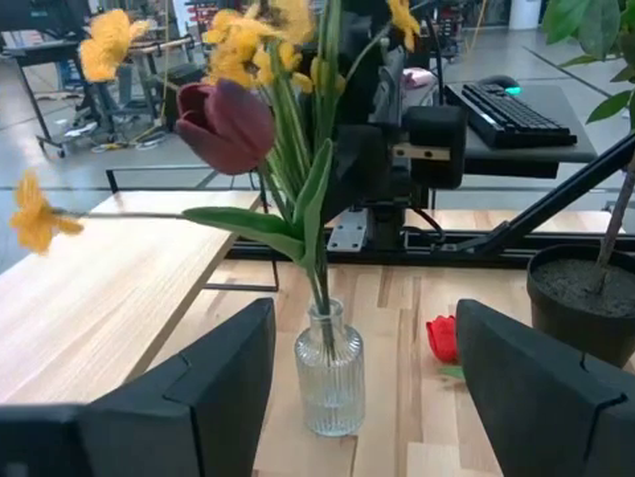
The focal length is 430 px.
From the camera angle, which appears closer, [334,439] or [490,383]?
[490,383]

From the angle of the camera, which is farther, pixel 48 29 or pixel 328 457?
pixel 48 29

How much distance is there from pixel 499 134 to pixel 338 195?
632mm

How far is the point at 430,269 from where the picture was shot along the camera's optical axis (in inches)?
23.50

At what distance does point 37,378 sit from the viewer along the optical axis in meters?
0.280

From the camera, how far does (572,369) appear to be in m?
0.067

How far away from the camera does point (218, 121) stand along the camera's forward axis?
21.4cm

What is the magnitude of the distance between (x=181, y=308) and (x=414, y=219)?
1.516 ft

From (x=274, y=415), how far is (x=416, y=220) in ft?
1.334

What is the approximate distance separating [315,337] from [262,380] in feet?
0.862

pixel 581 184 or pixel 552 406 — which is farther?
pixel 581 184

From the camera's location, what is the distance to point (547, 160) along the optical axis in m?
0.768

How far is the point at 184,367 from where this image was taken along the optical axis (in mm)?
69

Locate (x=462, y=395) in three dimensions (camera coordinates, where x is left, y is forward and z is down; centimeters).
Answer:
(-14.1, 41.1, 15.3)

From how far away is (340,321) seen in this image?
34.8cm

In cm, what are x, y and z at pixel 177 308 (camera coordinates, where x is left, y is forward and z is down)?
(10.8, 33.3, 5.4)

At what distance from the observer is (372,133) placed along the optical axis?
0.282 metres

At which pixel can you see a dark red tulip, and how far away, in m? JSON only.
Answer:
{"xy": [225, 126], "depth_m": 0.216}
